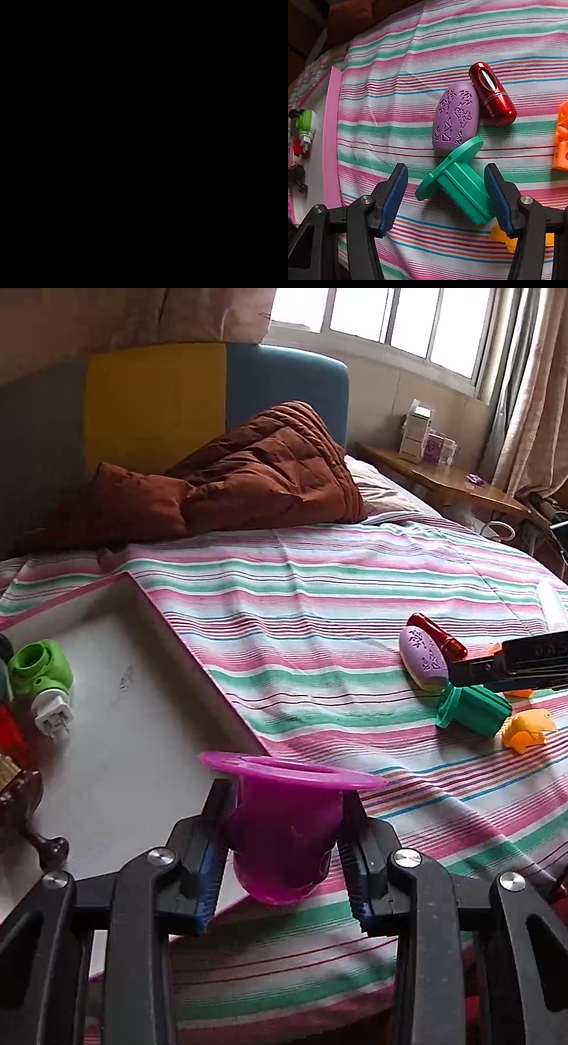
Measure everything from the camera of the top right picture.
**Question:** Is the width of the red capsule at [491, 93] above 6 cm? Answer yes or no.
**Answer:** no

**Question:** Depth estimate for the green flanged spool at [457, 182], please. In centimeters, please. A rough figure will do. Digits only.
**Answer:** 12

